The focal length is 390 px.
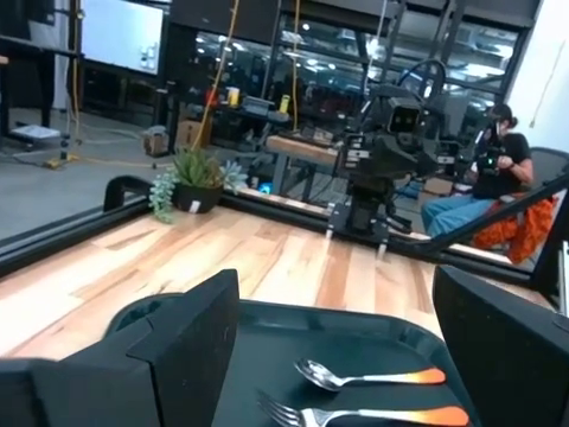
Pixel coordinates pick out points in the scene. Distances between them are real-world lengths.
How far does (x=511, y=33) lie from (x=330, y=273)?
14.823ft

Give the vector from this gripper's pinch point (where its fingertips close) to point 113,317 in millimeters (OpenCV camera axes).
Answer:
(-174, 77, 254)

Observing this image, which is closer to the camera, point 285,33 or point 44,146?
point 44,146

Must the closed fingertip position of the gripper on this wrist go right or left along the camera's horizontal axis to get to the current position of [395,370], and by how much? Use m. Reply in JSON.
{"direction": "right", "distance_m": 0.105}

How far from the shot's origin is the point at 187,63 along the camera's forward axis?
3658 mm

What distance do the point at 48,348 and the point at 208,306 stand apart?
0.338 m

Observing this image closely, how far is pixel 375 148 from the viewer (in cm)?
57.7

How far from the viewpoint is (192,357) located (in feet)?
0.241

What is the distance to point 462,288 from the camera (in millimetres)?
88

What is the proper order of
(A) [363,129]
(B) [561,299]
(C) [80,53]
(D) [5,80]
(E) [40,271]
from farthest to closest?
1. (C) [80,53]
2. (D) [5,80]
3. (B) [561,299]
4. (A) [363,129]
5. (E) [40,271]

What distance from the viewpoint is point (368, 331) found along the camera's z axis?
46.1 centimetres

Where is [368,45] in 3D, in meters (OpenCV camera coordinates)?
(0.861, -1.720, 3.908)

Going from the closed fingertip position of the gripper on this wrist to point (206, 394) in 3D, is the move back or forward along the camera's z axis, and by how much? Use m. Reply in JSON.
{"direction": "back", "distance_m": 0.027}

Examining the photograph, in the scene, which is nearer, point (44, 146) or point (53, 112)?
point (44, 146)

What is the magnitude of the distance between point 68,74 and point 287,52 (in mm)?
2050

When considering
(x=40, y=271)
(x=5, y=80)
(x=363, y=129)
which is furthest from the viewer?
(x=5, y=80)

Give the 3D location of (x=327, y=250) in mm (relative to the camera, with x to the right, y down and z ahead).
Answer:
(81, 70, 713)

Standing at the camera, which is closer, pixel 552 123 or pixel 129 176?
pixel 129 176

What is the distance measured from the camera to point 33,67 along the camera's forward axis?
3.499 metres

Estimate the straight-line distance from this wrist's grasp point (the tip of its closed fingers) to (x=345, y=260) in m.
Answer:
0.588

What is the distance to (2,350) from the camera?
1.081 feet

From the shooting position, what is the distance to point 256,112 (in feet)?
11.880

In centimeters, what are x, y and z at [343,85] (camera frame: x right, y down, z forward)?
(61.7, -132.9, 399.2)

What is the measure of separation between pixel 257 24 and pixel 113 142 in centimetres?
186.5

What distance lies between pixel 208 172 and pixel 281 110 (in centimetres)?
303.9

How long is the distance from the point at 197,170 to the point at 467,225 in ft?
1.803

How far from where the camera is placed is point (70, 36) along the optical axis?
3412mm
